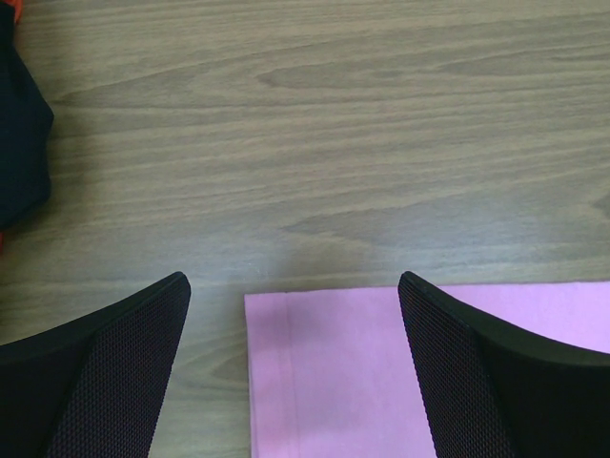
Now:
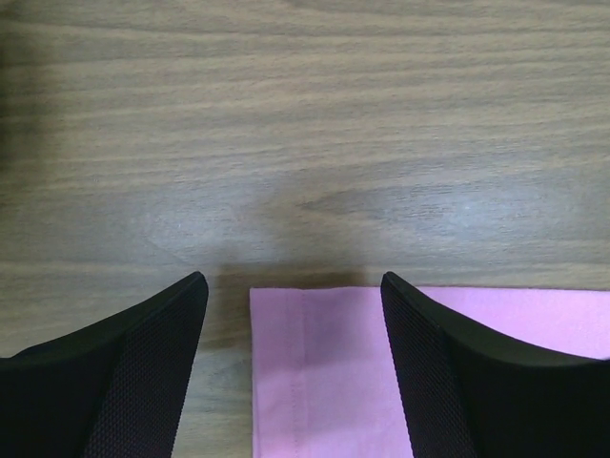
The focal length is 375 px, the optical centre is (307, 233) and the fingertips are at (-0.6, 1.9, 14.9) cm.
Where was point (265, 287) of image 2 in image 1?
[258, 293]
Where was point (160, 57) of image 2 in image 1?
[174, 126]
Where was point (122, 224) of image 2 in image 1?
[144, 250]
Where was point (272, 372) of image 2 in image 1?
[264, 363]
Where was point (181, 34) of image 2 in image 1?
[189, 109]
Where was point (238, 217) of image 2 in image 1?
[234, 240]
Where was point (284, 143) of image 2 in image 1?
[267, 183]
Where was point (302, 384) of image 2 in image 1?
[290, 371]
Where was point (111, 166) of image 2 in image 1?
[136, 206]
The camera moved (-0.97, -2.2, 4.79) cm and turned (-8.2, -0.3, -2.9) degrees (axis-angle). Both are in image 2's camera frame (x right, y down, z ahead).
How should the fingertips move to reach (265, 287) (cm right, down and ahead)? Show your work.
In image 1: (258, 293)
Lens distortion: small
Without the rotation = (258, 293) rotated by (8.2, 0.3, 2.9) degrees = (259, 236)
Shift in y = 236 - 287 = -51 px
Pixels from centre = 236 - 233 = 3 px
Depth = (focal length · move down - pixels from centre · move ahead) / shift = (375 · (-2.2) - 3 · 4.79) / (-51) = (-825 - 14.37) / (-51) = -839.37 / (-51) = 16.5 cm
Right of the camera = (x - centre x) · depth / focal length = (265 - 307) · 16.5 / 375 = -1.8 cm
Down from the camera = (y - centre y) · depth / focal length = (287 - 233) · 16.5 / 375 = 2.4 cm
Offset = (right, down, depth) - fingertips = (-1.8, 2.4, 16.5) - (-0.6, 1.9, 14.9) = (-1.2, 0.5, 1.6) cm
Between the fingers? maybe
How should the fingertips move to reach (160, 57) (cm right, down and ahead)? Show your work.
In image 1: (174, 126)
Lens distortion: small
Without the rotation = (174, 126) rotated by (8.2, 0.3, 2.9) degrees = (176, 58)
Shift in x = 176 - 160 = 16 px
Pixels from centre = 176 - 307 = -131 px
Depth = (focal length · move right - pixels from centre · move ahead) / shift = (375 · (-0.97) - (-131) · 4.79) / 16 = (-363.75 - (-627.49)) / 16 = 263.74 / 16 = 16.5 cm
Right of the camera = (x - centre x) · depth / focal length = (160 - 307) · 16.5 / 375 = -6.5 cm
Down from the camera = (y - centre y) · depth / focal length = (57 - 233) · 16.5 / 375 = -7.7 cm
Offset = (right, down, depth) - fingertips = (-6.5, -7.7, 16.5) - (-0.6, 1.9, 14.9) = (-5.9, -9.6, 1.6) cm
Between the fingers? no
